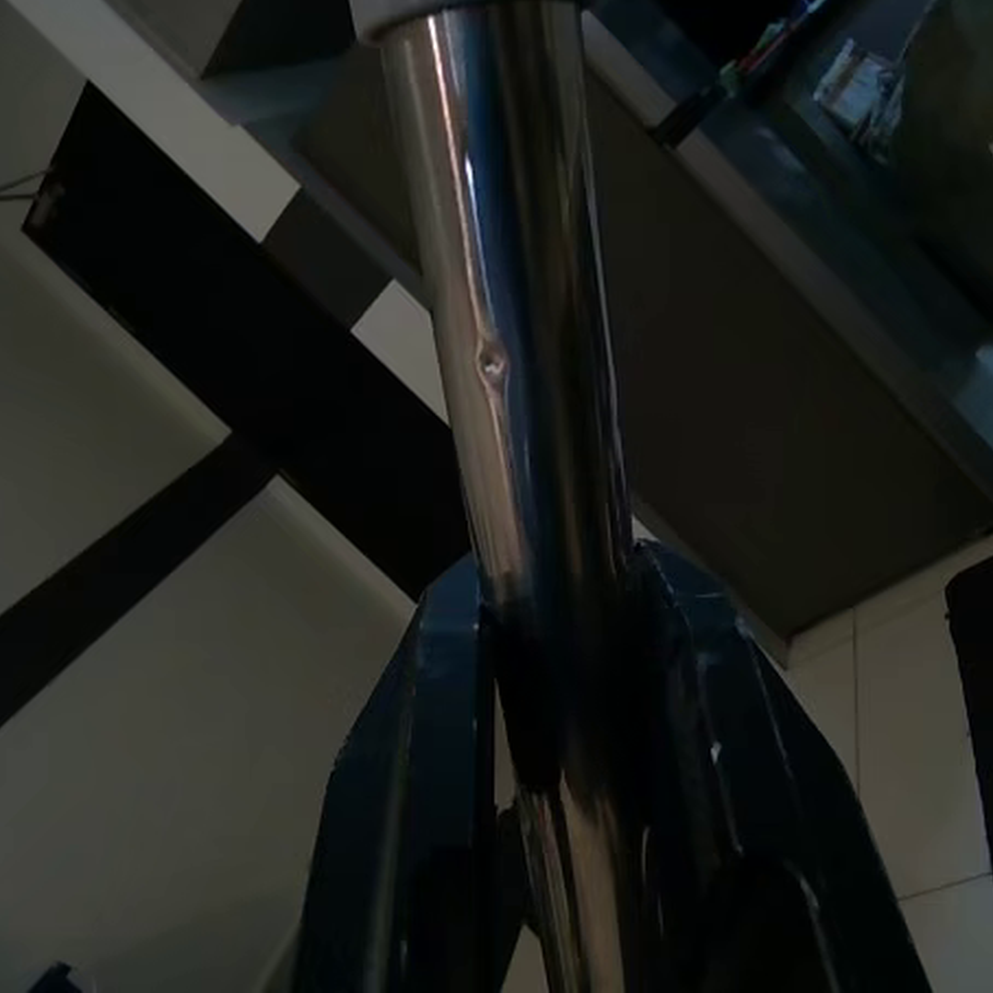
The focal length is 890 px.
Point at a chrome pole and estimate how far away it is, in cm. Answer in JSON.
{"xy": [486, 79], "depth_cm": 7.7}
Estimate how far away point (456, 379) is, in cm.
8.8
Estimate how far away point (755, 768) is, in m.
0.067
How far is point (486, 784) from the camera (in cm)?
7.0
